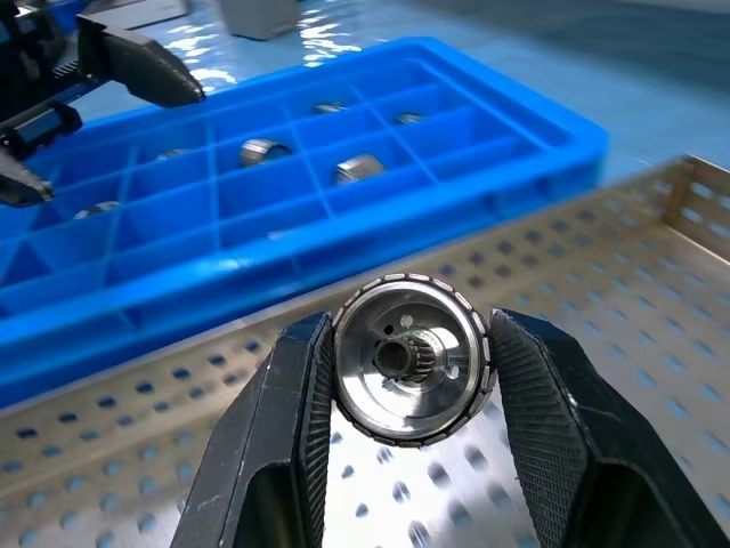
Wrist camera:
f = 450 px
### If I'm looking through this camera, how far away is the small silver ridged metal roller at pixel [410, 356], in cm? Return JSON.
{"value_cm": 9.5}

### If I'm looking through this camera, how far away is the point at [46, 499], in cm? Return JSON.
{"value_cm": 17.1}

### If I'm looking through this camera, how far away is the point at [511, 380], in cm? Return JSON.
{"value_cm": 9.2}

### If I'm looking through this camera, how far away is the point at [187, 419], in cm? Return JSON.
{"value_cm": 18.4}

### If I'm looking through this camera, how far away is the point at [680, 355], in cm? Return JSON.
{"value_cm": 17.6}

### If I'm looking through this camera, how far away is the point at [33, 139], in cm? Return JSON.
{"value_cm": 18.6}

